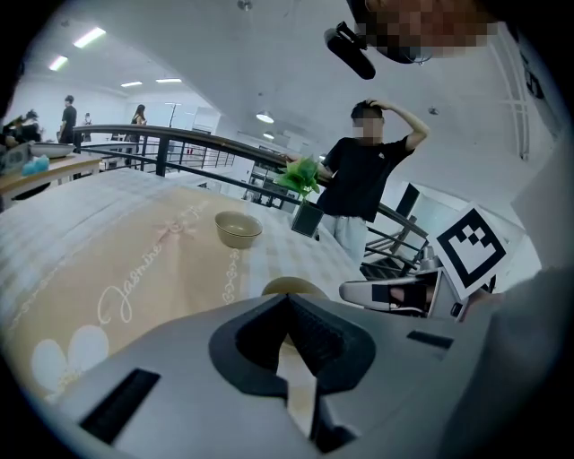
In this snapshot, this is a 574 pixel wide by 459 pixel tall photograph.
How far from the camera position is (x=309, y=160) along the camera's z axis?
15.89 inches

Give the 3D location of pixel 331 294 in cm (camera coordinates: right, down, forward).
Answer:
(10.6, 15.8, 28.7)

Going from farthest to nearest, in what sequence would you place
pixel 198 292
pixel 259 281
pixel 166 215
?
pixel 166 215 > pixel 259 281 > pixel 198 292

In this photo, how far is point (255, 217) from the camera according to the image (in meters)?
0.51

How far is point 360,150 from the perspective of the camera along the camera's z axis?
27.99 inches

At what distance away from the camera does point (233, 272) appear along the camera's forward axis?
250mm

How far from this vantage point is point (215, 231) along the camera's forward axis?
0.34 m

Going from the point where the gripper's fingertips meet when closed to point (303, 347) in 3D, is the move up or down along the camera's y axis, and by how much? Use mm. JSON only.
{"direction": "down", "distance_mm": 34}

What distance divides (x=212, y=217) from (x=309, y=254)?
329 mm

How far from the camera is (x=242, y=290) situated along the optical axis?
0.22m

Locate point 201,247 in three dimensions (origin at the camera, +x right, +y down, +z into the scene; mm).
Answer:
(-186, 46, 268)

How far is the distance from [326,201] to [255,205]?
0.45 m

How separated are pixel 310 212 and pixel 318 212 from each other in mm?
30

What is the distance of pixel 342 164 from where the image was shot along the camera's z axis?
0.80m

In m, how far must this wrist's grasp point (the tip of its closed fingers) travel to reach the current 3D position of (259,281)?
0.17

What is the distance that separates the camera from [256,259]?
0.31 m

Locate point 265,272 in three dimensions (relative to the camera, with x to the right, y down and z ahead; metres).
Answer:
(-0.045, 0.099, 0.280)

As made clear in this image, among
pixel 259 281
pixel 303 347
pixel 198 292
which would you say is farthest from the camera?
pixel 259 281

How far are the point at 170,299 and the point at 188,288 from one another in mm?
34

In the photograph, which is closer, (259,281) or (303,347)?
(303,347)

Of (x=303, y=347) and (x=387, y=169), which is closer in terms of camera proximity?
(x=303, y=347)

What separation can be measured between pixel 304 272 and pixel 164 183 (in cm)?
68.3

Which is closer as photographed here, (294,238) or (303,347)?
(303,347)

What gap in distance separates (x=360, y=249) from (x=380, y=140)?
701mm

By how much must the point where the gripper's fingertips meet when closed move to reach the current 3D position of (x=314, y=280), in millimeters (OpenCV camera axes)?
(61, 77, 204)

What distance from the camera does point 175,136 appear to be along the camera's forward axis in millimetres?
600

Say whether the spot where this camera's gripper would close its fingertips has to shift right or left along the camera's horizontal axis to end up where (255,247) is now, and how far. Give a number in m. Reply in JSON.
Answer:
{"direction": "left", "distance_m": 0.088}
